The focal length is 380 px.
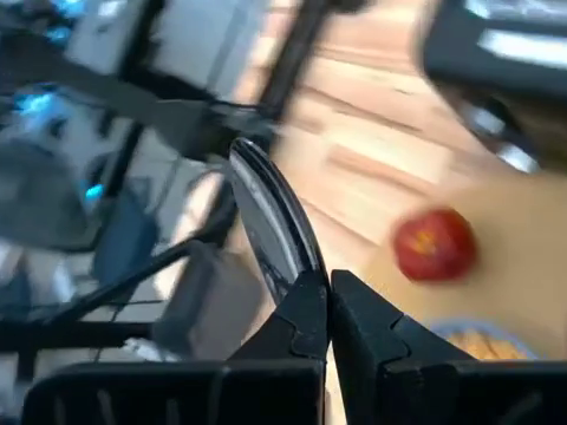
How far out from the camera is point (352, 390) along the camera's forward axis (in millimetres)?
82

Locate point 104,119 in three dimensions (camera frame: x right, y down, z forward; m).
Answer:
(-0.524, -0.272, 1.138)

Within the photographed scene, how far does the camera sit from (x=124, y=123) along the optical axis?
1.062m

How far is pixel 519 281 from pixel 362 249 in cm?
17.9

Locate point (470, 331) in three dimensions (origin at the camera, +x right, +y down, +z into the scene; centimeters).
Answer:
(15.8, 10.0, 31.7)

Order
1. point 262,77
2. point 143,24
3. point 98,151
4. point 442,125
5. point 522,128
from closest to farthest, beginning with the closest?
point 522,128
point 442,125
point 262,77
point 143,24
point 98,151

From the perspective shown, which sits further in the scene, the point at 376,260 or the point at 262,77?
the point at 262,77

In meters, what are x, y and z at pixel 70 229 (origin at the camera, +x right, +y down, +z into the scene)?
(-1.151, 0.093, 2.098)

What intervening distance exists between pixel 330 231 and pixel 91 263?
1995 millimetres

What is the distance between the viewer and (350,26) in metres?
0.582

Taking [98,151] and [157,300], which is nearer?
[157,300]

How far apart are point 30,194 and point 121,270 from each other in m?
0.620

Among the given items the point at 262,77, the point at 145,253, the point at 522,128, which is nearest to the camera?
the point at 522,128

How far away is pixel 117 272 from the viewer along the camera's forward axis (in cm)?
185.3

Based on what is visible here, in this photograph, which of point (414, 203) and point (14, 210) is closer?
point (414, 203)

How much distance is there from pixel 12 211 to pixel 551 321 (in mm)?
2242

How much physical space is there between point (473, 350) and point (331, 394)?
20.8 centimetres

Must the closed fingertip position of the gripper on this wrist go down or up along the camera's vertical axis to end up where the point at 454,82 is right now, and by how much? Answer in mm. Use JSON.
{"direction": "up", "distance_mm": 111}

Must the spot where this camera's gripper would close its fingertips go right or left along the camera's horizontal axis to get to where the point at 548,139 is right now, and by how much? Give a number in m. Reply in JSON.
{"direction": "right", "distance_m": 0.178}

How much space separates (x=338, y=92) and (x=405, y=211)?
8.95 inches

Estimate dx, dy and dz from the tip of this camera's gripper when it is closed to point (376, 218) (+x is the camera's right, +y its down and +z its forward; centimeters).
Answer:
(10.1, -1.1, 36.2)

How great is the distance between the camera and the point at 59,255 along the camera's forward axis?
84.55 inches

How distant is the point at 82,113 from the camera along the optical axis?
4.358ft

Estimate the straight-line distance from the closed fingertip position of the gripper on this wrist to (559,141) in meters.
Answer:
0.246

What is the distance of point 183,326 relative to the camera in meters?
0.669

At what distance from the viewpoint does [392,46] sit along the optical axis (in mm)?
513

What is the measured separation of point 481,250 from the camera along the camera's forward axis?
37.1cm
